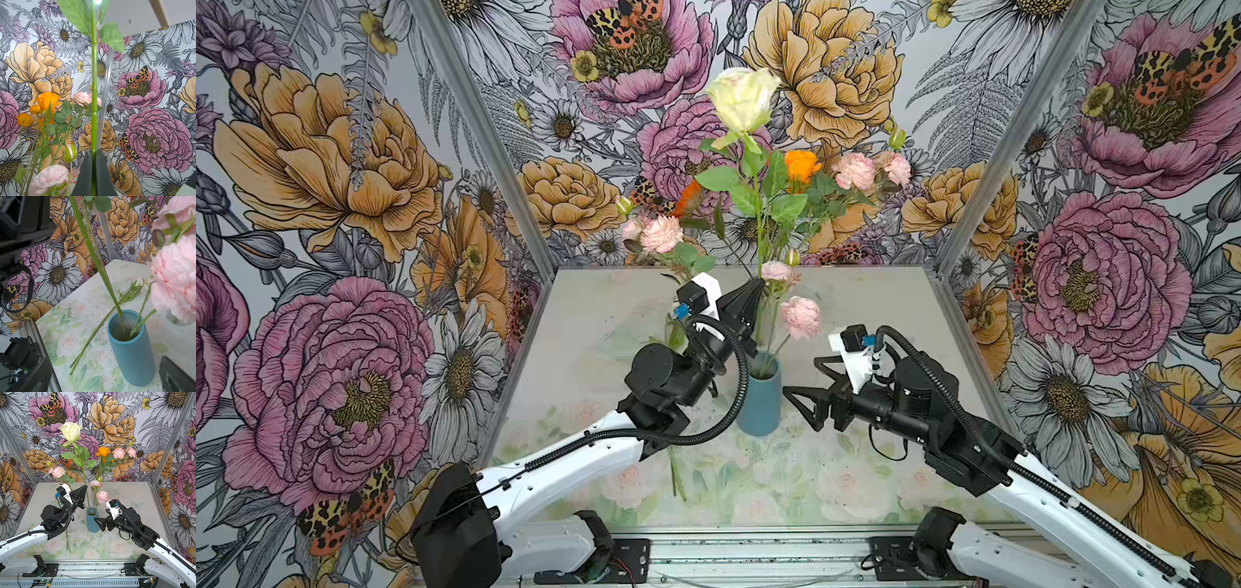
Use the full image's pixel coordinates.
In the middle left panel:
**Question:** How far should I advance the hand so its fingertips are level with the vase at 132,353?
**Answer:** 7.3 cm.

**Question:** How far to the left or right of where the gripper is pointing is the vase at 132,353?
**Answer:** Right 5.2 cm.

